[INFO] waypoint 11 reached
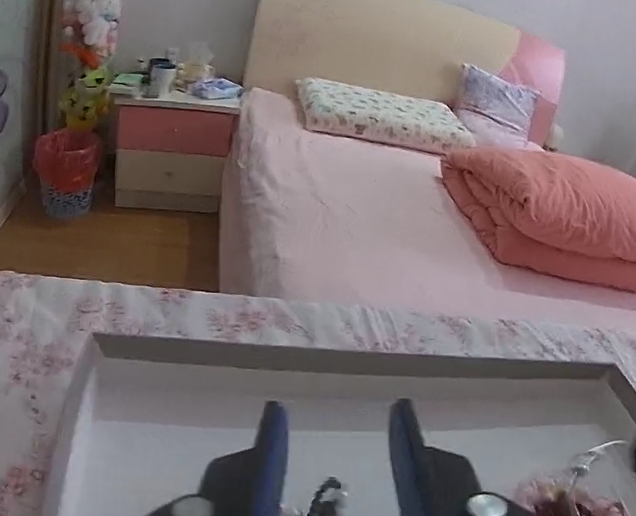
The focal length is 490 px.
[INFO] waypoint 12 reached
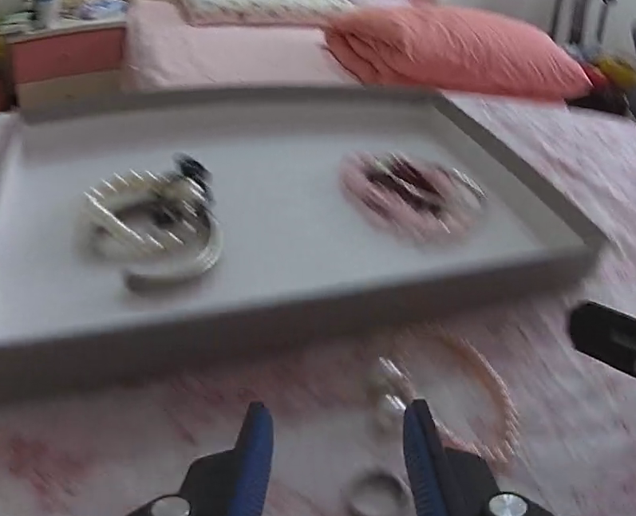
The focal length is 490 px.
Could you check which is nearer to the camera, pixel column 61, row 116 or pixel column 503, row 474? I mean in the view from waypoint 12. pixel column 503, row 474
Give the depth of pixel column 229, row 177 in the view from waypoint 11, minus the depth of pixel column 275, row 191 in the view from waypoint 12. 135 centimeters
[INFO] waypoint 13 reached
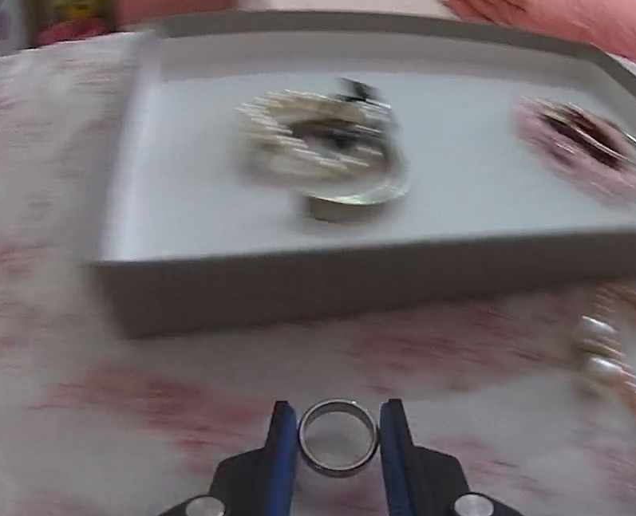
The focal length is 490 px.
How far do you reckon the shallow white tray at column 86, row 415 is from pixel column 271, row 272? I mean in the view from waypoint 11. 74 centimeters
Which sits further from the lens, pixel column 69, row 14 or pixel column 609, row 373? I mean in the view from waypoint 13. pixel column 69, row 14
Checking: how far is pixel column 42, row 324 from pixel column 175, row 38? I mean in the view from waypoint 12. 151 centimeters
